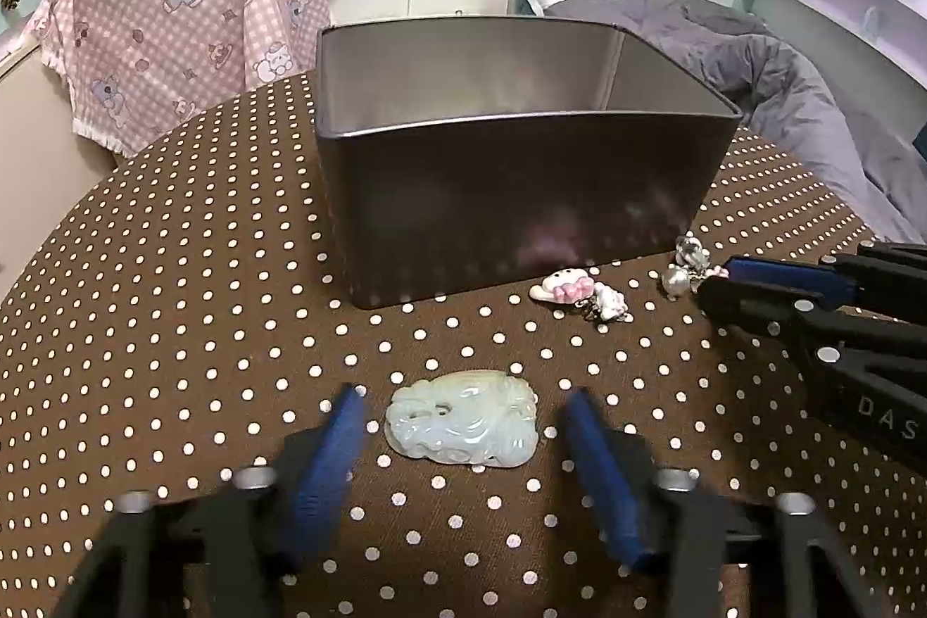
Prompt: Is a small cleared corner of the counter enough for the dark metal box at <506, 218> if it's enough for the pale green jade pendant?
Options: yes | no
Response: no

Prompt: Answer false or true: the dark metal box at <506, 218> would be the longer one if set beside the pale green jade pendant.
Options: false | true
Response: true

